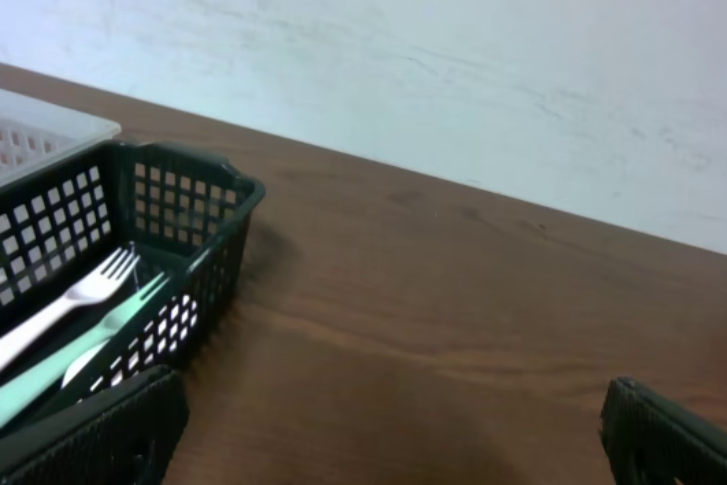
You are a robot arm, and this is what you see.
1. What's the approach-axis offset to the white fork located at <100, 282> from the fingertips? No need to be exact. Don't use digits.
Two hundred three millimetres.
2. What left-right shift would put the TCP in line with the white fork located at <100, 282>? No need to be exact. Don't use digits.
Two hundred nine millimetres to the left.
